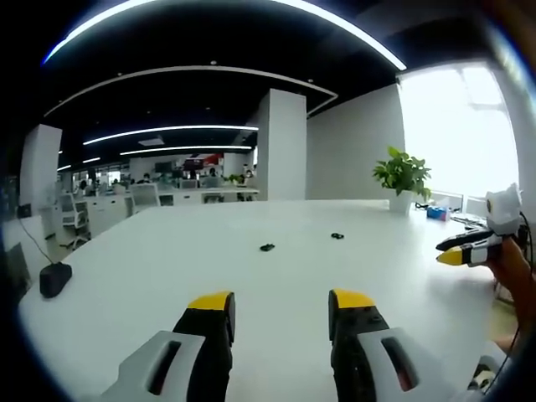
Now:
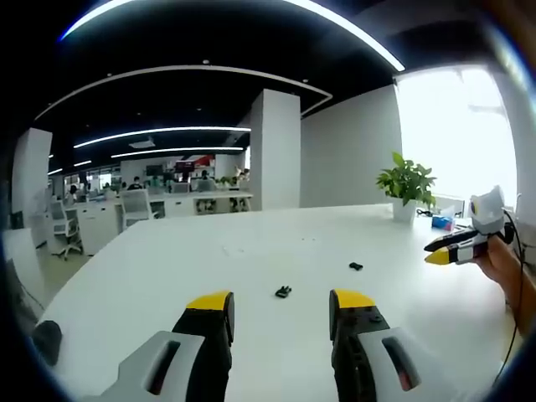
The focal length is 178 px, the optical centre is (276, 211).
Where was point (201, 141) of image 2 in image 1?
[210, 140]
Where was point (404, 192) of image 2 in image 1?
[397, 182]
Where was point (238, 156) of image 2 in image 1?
[246, 155]
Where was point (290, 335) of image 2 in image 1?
[266, 276]
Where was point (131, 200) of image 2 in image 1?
[140, 193]
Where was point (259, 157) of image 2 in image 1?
[265, 154]
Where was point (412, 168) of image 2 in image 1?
[405, 160]
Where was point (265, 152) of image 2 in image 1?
[271, 150]
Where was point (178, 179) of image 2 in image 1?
[187, 176]
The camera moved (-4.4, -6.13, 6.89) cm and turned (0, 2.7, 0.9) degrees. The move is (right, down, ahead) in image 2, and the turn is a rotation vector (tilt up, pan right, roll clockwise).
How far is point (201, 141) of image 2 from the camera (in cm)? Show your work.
In image 1: (210, 140)
Lens distortion: too large to triangulate
Depth ≈ 483.9 cm
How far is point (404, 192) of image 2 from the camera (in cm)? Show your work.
In image 1: (397, 182)
Lens distortion: too large to triangulate
Depth ≈ 69.9 cm
